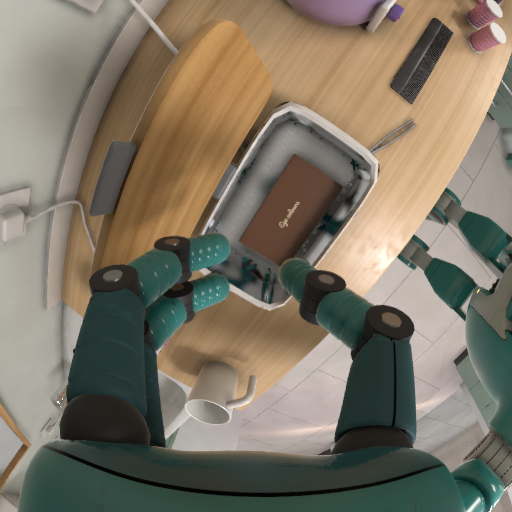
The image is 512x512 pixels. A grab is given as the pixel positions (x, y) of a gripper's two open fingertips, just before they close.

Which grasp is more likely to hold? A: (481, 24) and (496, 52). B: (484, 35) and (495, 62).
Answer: A

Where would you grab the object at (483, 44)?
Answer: [[475, 22], [496, 53]]

